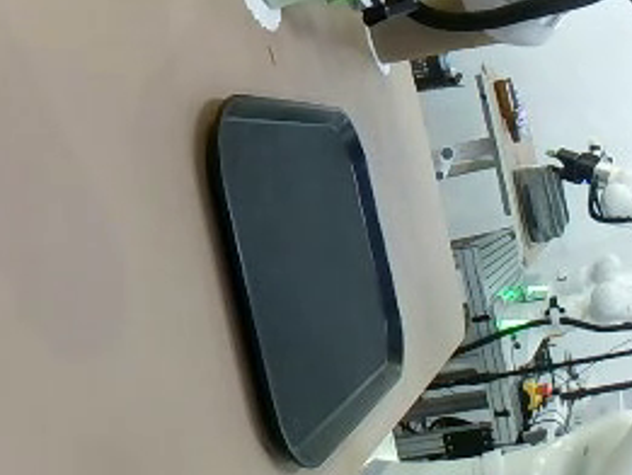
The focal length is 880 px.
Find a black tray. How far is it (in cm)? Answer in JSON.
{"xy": [284, 158], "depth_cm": 69.2}
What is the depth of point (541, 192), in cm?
225.1
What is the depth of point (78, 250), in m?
0.41
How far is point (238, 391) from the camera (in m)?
0.55
